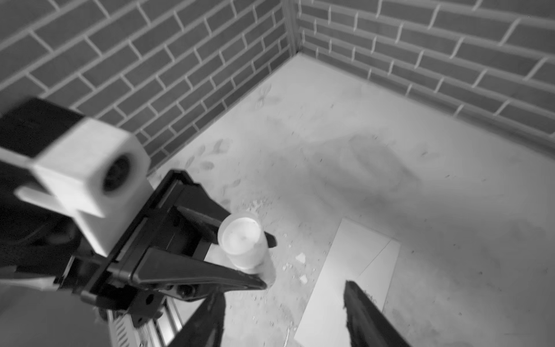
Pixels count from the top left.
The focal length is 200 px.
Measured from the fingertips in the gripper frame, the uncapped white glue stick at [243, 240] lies 21 mm to the left, 10 mm up and 23 mm forward.
